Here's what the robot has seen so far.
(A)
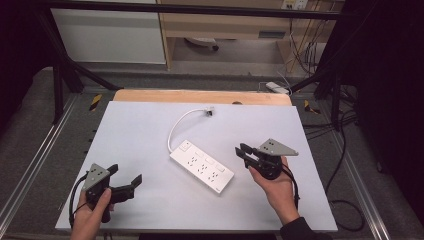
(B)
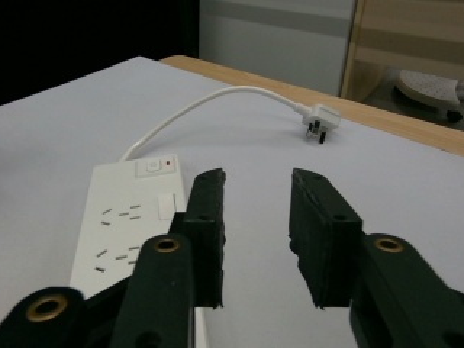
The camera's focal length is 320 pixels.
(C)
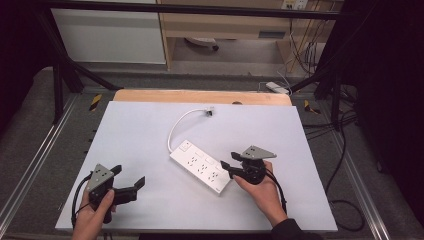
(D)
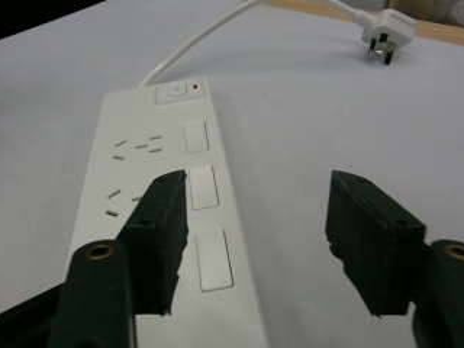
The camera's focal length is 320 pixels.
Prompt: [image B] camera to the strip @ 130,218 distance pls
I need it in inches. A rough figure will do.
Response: Estimated at 10 inches.

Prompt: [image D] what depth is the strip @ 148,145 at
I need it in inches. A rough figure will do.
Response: Approximately 8 inches.

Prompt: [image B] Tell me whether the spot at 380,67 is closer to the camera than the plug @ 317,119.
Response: no

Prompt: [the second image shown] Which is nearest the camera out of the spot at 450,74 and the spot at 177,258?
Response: That's the spot at 177,258.

